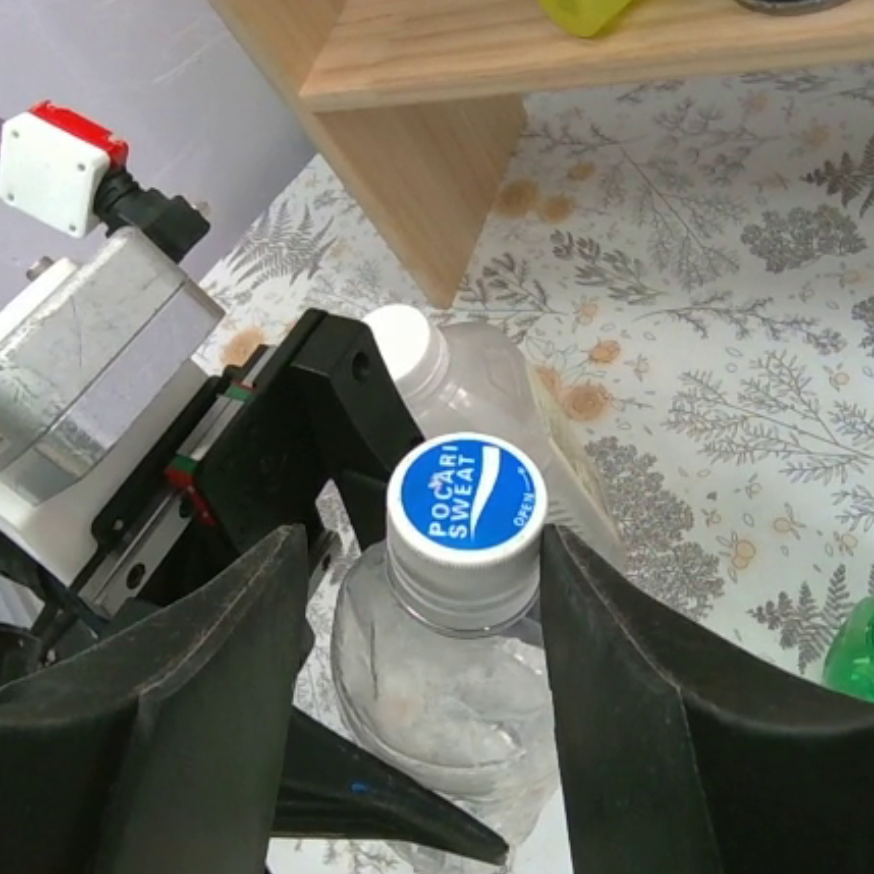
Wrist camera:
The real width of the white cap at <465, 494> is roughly 2.7 cm.
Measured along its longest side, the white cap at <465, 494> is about 3.8 cm.
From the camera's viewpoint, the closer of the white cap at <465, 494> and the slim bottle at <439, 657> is the white cap.
